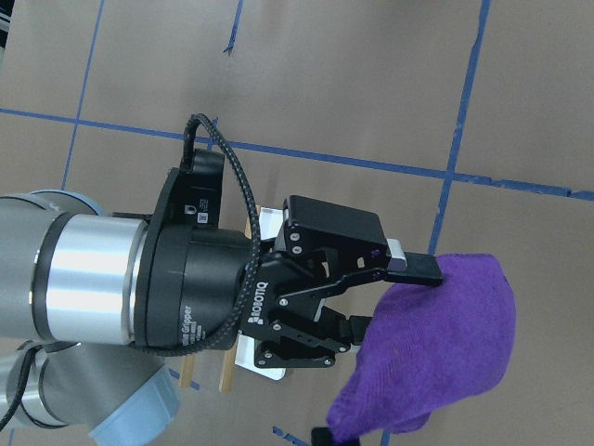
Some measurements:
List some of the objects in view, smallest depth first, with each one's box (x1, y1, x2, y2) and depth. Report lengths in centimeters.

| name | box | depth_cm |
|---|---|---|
| wooden stick | [179, 354, 197, 387] | 55.2 |
| wooden stick | [219, 205, 261, 393] | 55.6 |

